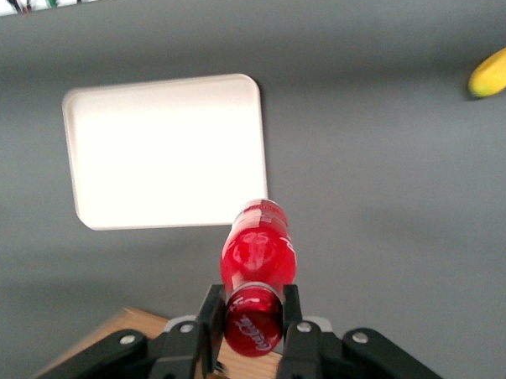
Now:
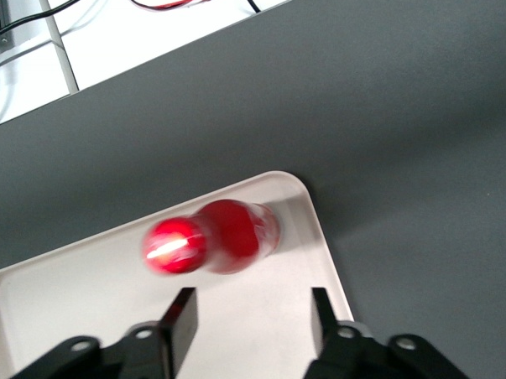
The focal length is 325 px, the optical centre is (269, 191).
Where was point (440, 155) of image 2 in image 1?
[339, 94]
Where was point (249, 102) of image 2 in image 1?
[242, 33]
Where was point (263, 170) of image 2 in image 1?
[240, 76]
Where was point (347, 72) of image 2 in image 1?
[303, 30]
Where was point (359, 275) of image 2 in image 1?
[276, 148]
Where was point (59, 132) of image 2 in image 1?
[125, 21]
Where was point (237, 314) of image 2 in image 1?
[207, 154]
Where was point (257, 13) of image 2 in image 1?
out of view
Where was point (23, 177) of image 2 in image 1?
[99, 44]
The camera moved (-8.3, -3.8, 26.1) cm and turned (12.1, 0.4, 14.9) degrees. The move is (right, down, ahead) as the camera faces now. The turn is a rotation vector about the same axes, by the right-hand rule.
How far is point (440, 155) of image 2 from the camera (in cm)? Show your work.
In image 1: (339, 94)
Lens distortion: small
Without the rotation = (339, 94) rotated by (-12.1, -0.4, -14.9) degrees = (316, 151)
Shift in x = 316 − 440 = -124 px
Pixels from centre = 316 − 269 = 47 px
Depth = (focal length × move right − pixels from centre × move ahead) ÷ shift = (325 × (-8.3) − 47 × 26.1) ÷ (-124) = (-2697.5 − 1226.7) ÷ (-124) = -3924.2 ÷ (-124) = 31.6 cm
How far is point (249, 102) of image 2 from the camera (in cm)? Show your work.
In image 1: (242, 33)
Lens distortion: small
Without the rotation = (242, 33) rotated by (-12.1, -0.4, -14.9) degrees = (213, 122)
Shift in x = 213 − 249 = -36 px
Pixels from centre = 213 − 269 = -56 px
Depth = (focal length × move right − pixels from centre × move ahead) ÷ shift = (325 × (-8.3) − (-56) × 26.1) ÷ (-36) = (-2697.5 − (-1461.6)) ÷ (-36) = -1235.9 ÷ (-36) = 34.3 cm
